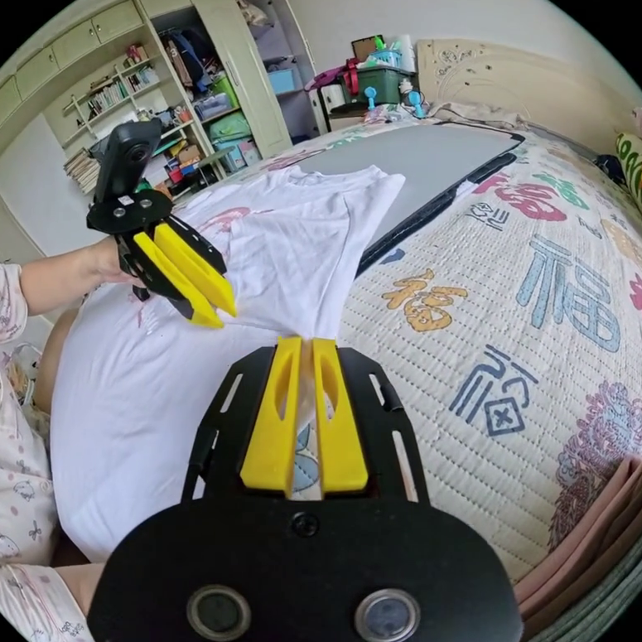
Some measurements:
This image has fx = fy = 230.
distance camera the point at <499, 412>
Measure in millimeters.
166

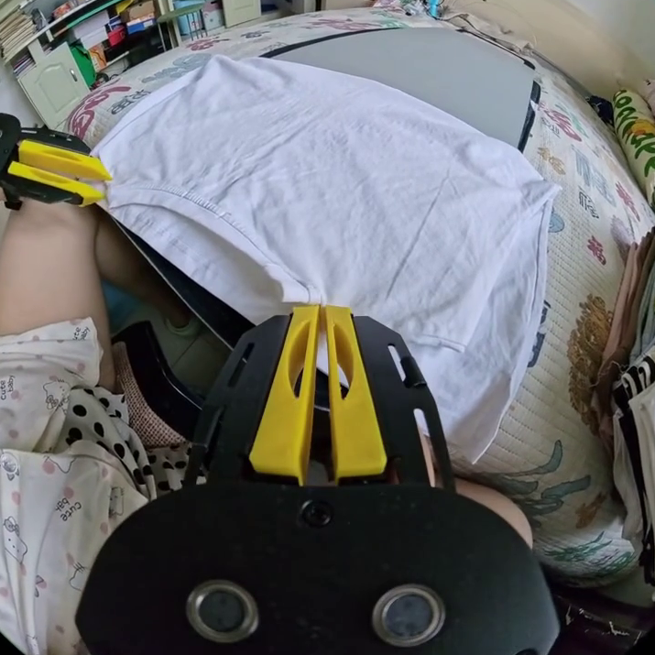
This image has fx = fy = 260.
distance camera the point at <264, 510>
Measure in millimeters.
46

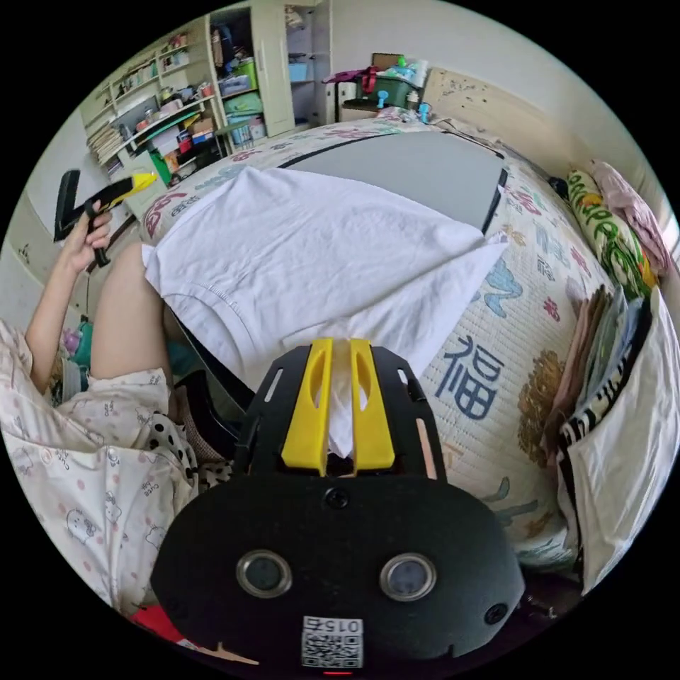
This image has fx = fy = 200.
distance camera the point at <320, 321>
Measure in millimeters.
276

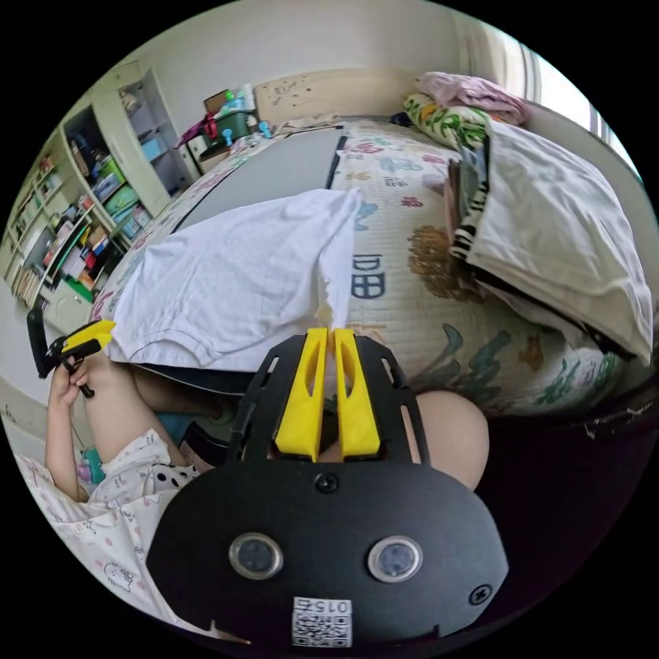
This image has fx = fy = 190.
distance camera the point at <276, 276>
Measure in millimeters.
345

